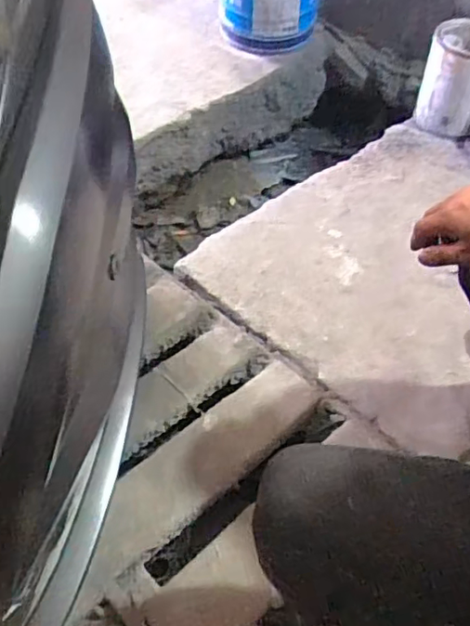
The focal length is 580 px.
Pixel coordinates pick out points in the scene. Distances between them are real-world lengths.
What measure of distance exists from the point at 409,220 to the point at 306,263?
0.253 m

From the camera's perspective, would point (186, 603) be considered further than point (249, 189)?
No

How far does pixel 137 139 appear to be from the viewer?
4.697ft

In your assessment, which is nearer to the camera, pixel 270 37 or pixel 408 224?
pixel 408 224

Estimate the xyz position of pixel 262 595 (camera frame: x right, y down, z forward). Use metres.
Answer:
(0.035, 0.360, 0.726)

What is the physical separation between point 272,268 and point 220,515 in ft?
1.526

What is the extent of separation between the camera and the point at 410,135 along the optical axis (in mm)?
1407

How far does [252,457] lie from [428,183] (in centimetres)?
76.5

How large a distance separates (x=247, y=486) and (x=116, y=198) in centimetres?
47.8

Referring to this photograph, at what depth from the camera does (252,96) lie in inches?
64.10

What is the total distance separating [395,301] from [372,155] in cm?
45.4

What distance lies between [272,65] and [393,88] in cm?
34.8

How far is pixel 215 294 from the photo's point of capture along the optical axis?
107.6 centimetres

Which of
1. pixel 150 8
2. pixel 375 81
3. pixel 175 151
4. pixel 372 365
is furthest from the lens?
pixel 150 8

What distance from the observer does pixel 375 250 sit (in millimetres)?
1141

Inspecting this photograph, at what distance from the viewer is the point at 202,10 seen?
1904 millimetres

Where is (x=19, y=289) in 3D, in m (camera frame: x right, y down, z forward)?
(-0.165, -0.018, 0.449)

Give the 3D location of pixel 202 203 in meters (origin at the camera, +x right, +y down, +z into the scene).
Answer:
(-0.086, -0.295, 1.589)

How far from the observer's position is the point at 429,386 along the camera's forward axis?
0.938 m

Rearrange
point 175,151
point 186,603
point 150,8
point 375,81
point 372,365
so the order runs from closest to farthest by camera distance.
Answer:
1. point 186,603
2. point 372,365
3. point 175,151
4. point 375,81
5. point 150,8

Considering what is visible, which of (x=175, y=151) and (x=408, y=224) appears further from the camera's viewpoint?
(x=175, y=151)

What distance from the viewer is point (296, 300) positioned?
105.3cm

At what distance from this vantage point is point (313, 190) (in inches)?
50.24
